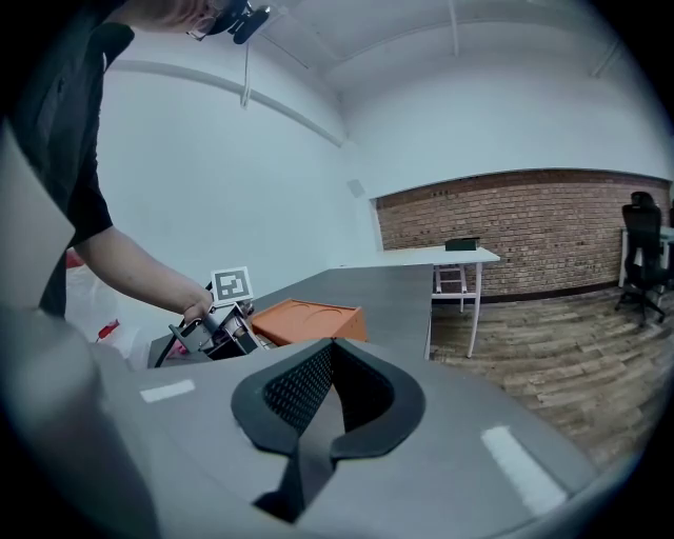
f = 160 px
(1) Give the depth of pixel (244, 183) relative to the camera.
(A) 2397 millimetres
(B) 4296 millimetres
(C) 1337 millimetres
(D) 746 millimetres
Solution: D
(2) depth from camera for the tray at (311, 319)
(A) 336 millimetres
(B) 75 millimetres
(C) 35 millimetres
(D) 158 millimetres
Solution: A
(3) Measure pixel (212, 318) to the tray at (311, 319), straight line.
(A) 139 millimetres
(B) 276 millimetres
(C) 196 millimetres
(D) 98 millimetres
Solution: C
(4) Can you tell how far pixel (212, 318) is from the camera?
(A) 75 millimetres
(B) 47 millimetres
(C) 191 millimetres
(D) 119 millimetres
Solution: C
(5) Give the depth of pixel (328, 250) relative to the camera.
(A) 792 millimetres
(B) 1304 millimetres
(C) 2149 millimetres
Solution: B
